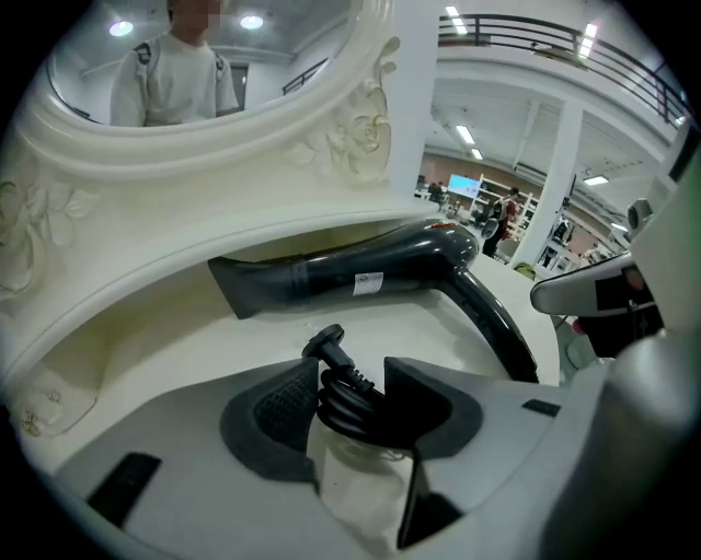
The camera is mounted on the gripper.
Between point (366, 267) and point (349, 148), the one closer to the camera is point (366, 267).
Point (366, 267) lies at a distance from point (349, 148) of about 21.8 centimeters.
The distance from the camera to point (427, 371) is 7.3 centimeters.
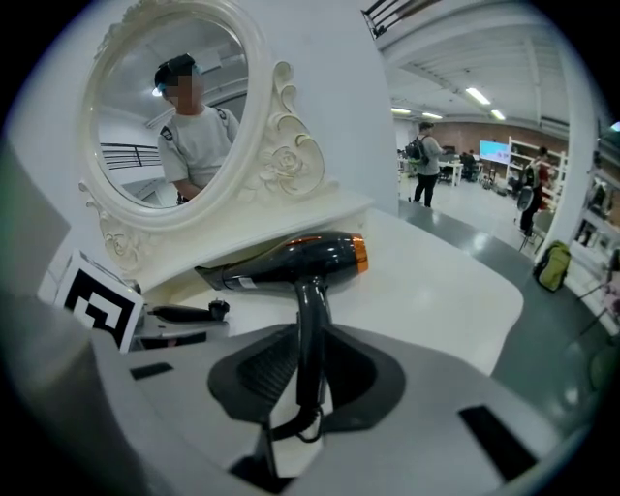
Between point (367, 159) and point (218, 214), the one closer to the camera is point (218, 214).
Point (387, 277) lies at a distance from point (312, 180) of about 25.4 centimeters.
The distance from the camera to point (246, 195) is 29.8 centimeters.
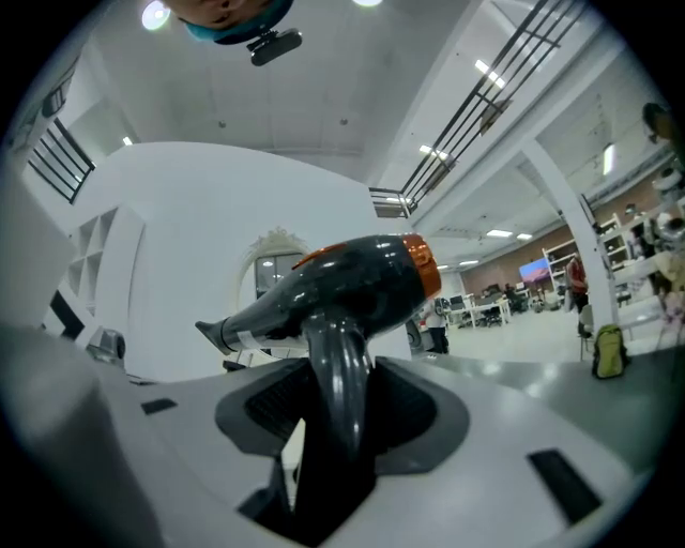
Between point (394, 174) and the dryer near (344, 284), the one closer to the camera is the dryer near (344, 284).
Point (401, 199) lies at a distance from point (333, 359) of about 380.7 centimeters.
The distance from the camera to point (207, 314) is 60.1 centimeters.
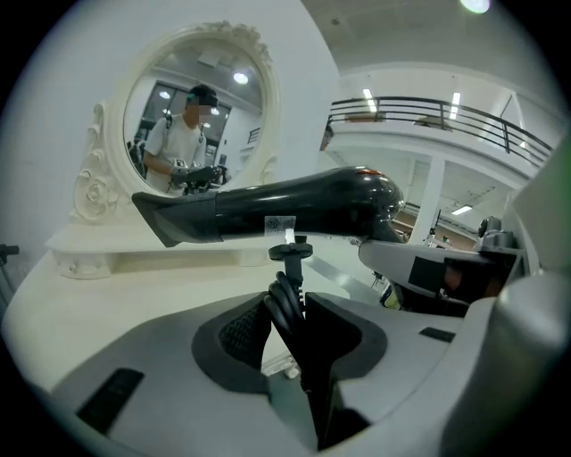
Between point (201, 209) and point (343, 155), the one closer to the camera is point (201, 209).
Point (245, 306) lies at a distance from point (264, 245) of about 37.2 centimeters.
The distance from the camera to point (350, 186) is 12.2 centimeters.
